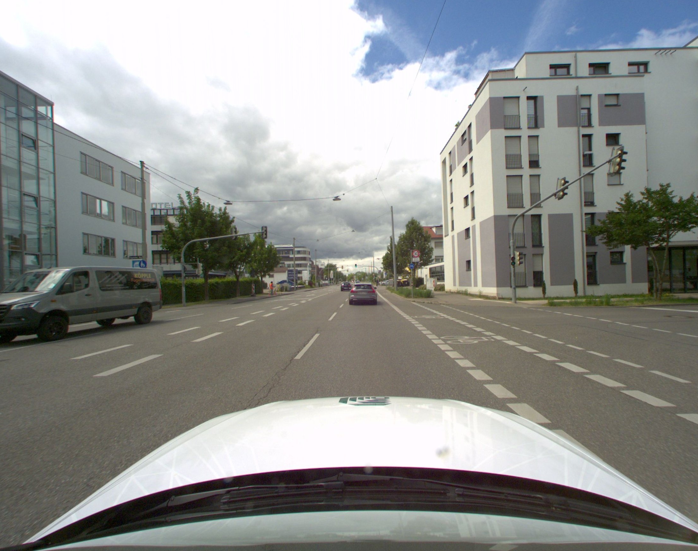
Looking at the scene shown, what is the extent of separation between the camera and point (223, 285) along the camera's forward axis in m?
37.7

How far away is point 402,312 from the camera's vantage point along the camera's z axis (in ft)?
47.8

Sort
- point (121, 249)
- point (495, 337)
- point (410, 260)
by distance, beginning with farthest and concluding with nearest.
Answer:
point (121, 249), point (410, 260), point (495, 337)

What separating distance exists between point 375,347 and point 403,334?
183 cm

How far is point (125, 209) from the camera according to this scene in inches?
1357

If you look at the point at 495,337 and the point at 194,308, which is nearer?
the point at 495,337

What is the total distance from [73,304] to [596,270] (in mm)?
29523

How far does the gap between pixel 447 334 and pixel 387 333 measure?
1.65m

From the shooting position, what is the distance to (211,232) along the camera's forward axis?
2919 cm

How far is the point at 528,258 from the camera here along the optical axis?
71.5 feet

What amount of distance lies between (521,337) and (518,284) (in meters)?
16.3

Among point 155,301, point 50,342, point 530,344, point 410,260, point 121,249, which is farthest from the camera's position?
point 121,249

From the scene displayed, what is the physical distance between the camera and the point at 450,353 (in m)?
6.14

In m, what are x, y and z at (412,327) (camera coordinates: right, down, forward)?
(2.07, 1.66, 9.87)

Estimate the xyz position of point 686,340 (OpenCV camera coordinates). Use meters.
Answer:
(7.91, 1.50, 6.89)

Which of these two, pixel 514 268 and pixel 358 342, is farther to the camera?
pixel 514 268

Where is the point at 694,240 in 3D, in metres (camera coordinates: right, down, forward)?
(23.65, -2.38, 20.22)

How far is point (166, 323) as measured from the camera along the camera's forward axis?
13.1m

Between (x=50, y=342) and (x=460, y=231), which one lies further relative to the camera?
(x=460, y=231)

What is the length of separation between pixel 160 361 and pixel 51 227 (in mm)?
23025

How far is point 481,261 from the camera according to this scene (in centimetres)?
2436

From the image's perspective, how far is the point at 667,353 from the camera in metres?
5.68

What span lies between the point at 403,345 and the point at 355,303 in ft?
46.2
